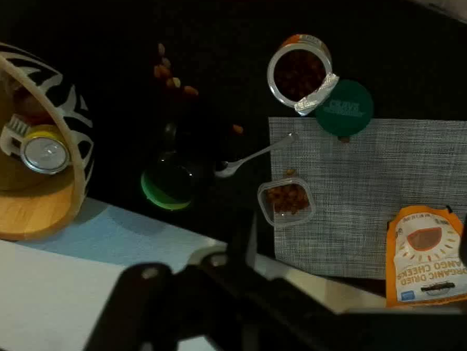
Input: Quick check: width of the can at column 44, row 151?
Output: roughly 0.058 m
